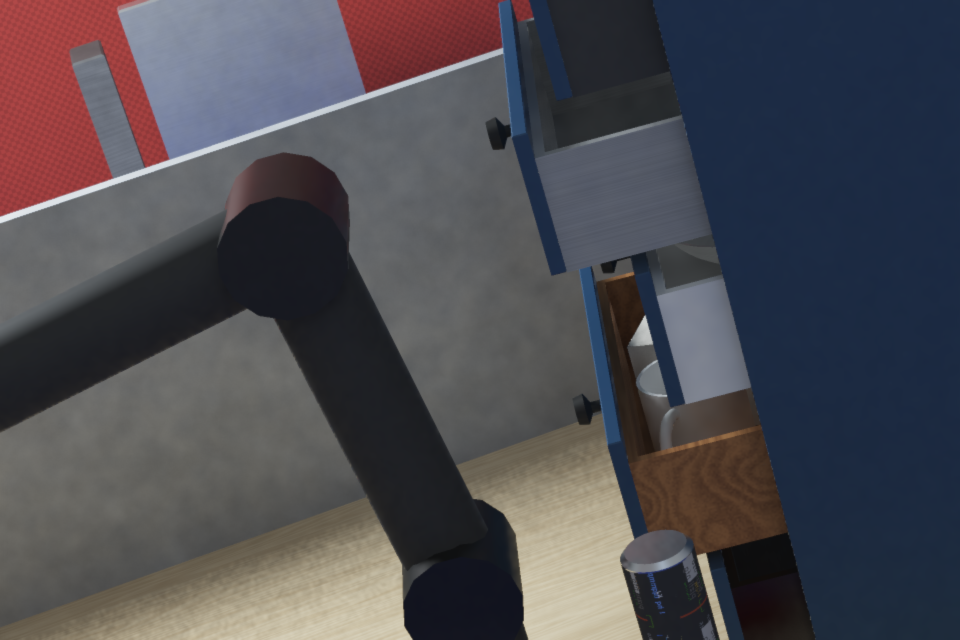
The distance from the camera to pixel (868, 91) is 1.6m.
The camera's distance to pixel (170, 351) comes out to 2.2m.
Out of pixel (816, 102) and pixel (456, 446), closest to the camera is pixel (816, 102).
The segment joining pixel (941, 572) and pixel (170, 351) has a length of 0.9m.
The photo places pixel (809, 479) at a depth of 1.7m.
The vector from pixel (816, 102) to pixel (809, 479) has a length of 0.3m.
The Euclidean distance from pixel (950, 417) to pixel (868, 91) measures 0.3m.
